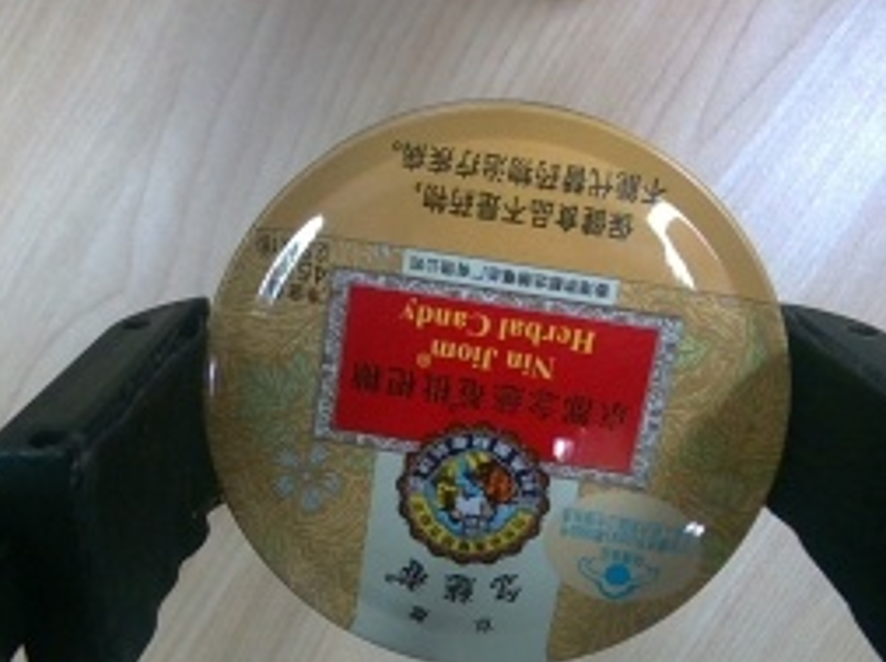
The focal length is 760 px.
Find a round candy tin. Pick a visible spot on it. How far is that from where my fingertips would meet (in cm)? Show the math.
Where the fingertips would meet: at (481, 376), depth ~ 11.4 cm
Round candy tin: at (495, 404), depth ~ 8.6 cm
Ahead = object depth - fingertip depth = 8.6 - 11.4 = -2.8 cm
Right of the fingertips ~ -0.1 cm
Down from the fingertips ~ 0.1 cm
Total distance = sqrt(ahead**2 + right**2 + down**2) = sqrt((-2.8)**2 + (-0.1)**2 + 0.1**2) = 2.8 cm
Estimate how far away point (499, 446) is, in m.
0.087
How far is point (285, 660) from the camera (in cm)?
23.2
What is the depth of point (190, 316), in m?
0.093
